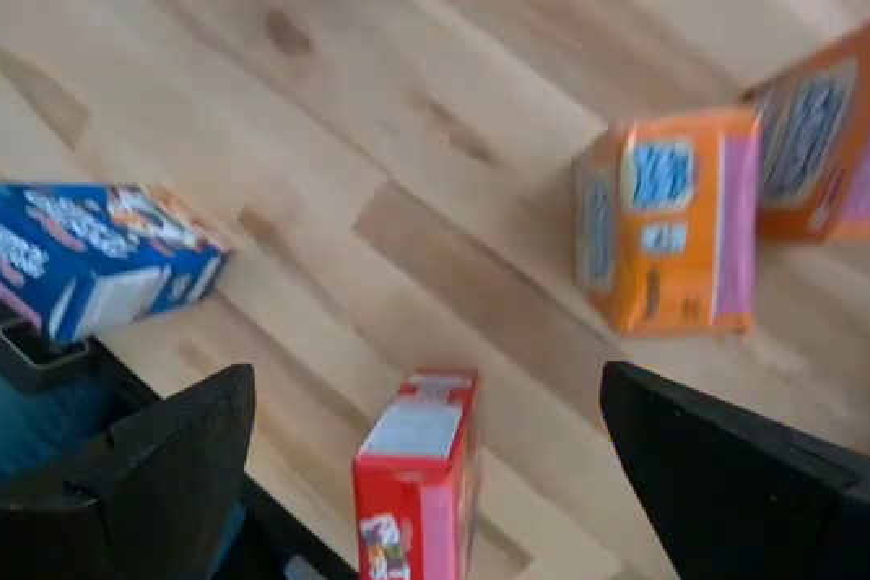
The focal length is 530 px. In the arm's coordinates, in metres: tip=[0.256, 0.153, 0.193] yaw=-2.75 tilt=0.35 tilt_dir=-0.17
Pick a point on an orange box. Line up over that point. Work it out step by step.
Orange box: pixel (664, 176)
Spot straight below the gripper: (511, 264)
Error right in the image ≈ 0.054 m
Error up in the image ≈ 0.044 m
Image right, in the arm's axes = (cos(yaw), sin(yaw)) = (cos(-2.75), sin(-2.75)) = (-0.924, -0.382)
Image up, in the arm's axes = (-sin(yaw), cos(yaw)) = (0.382, -0.924)
Move = error right × image right + error up × image up = 0.054 × (-0.924, -0.382) + 0.044 × (0.382, -0.924) = (-0.033, -0.061) m
New position = tip + move = (0.256, 0.153) + (-0.033, -0.061) = (0.223, 0.092) m
Distance to move = √((-0.033)² + (-0.061)²) = 0.069 m
Lined up to begin with (within 0.02 m)? 0.069 ≥ 0.02, so no
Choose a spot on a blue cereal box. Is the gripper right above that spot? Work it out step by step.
Blue cereal box: pixel (98, 254)
Spot straight below the gripper: (511, 264)
Error right in the image ≈ -0.181 m
Error up in the image ≈ 0.011 m
Image right, in the arm's axes = (cos(yaw), sin(yaw)) = (cos(-2.75), sin(-2.75)) = (-0.924, -0.382)
Image up, in the arm's axes = (-sin(yaw), cos(yaw)) = (0.382, -0.924)
Move = error right × image right + error up × image up = -0.181 × (-0.924, -0.382) + 0.011 × (0.382, -0.924) = (0.171, 0.059) m
New position = tip + move = (0.256, 0.153) + (0.171, 0.059) = (0.427, 0.212) m
Distance to move = √(0.171² + 0.059²) = 0.181 m
Lined up (within 0.02 m)? 0.181 ≥ 0.02, so no
